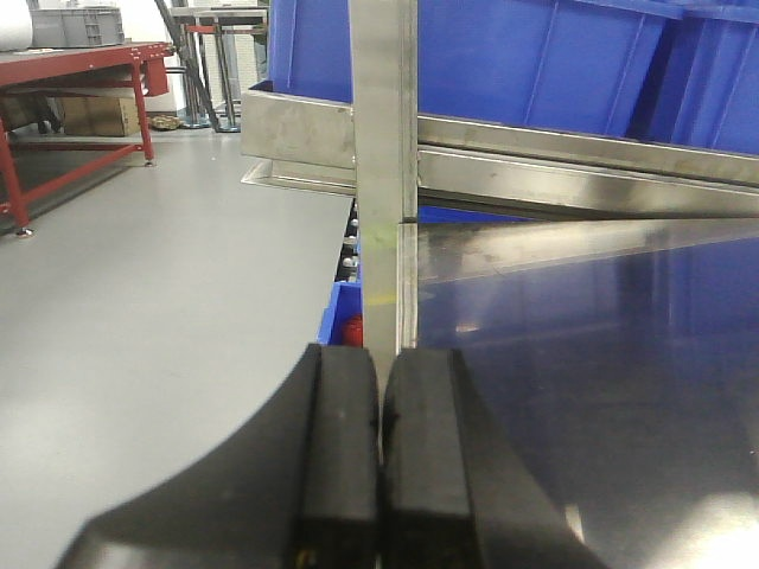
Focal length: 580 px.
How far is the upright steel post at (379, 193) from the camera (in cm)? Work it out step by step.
Physical span ≈ 6.3 cm
Edges: (356, 193), (416, 193)
Span in the image = 416 - 356 = 60 px
Depth = focal length × physical span / span in the image = 580 × 6.3 / 60 = 60.9 cm
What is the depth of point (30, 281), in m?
2.068
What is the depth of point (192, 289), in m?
1.955
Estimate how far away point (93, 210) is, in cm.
272.4
